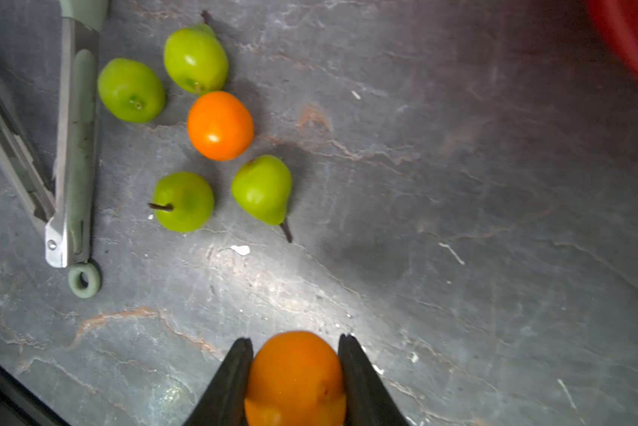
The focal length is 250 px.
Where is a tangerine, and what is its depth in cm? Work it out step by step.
Pixel: (295, 400)
Endpoints: (248, 381), (343, 381)
Apparent span = 343 − 248 = 95 px
Real span ≈ 2.9 cm
Distance = focal length × real span ÷ apparent span = 250 × 2.9 ÷ 95 = 7.6 cm
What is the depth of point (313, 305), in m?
0.15
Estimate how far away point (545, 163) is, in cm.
12.0
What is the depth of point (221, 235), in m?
0.16
